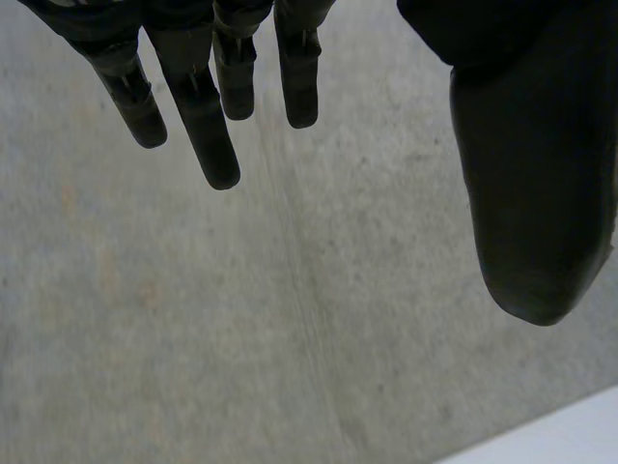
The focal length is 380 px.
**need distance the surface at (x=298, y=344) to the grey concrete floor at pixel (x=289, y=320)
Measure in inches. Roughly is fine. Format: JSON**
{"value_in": 2}

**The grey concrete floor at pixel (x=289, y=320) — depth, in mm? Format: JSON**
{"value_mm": 659}

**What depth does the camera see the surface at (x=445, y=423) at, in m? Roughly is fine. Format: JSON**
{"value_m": 0.69}

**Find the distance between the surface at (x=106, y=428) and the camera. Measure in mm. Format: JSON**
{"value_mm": 558}

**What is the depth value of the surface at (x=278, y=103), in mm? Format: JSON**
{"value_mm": 736}

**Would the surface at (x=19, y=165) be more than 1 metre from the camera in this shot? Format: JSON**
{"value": false}

